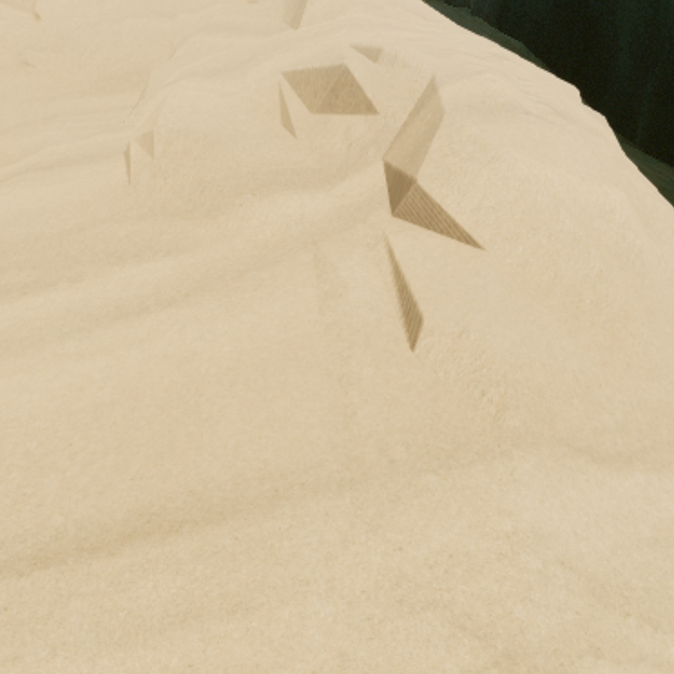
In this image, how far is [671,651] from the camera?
167cm

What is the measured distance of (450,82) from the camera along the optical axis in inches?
120

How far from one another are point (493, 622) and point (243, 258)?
211cm

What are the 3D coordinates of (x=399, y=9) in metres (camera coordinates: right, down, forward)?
(0.51, -2.67, 4.66)

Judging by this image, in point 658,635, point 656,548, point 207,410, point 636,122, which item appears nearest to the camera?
point 658,635

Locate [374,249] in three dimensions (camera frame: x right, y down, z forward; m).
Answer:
(0.18, -0.43, 2.82)

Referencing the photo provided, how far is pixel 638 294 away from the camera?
262cm

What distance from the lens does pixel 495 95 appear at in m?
2.92

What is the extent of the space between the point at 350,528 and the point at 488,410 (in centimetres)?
65

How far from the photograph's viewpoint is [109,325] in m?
2.77

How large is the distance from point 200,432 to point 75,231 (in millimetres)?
1817

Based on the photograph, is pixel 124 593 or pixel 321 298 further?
pixel 321 298

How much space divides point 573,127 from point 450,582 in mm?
2532

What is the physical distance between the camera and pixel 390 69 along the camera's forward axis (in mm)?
3336

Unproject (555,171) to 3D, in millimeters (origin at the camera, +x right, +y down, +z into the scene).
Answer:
(999, -762, 2623)

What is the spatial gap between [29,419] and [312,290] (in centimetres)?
129

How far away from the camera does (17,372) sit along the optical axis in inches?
100

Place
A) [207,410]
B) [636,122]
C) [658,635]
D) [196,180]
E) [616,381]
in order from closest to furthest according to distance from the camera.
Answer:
[658,635], [207,410], [616,381], [196,180], [636,122]

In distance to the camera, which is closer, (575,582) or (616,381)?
(575,582)

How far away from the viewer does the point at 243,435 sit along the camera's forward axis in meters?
2.12

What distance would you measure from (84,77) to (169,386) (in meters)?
4.54

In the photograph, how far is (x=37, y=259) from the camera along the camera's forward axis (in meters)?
3.20

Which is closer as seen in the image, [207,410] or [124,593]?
[124,593]
